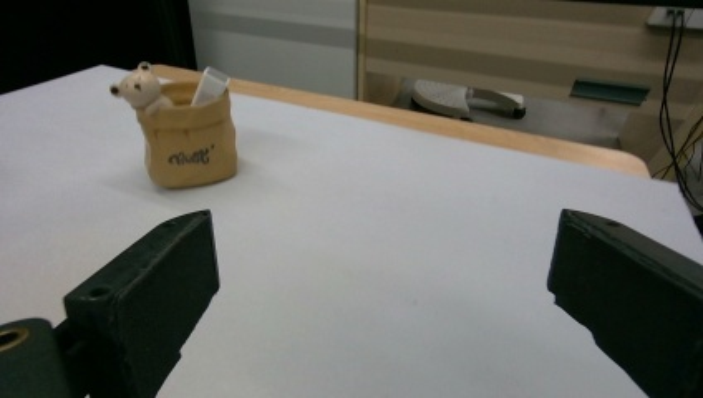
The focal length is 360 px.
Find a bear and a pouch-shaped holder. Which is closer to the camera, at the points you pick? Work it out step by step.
Bear: pixel (138, 88), depth ≈ 26.3 cm
Pouch-shaped holder: pixel (189, 131), depth ≈ 29.2 cm
Comparison: 26.3 < 29.2
Answer: bear
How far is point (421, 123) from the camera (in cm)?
48.2
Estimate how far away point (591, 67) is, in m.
1.159
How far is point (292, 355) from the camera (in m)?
0.198
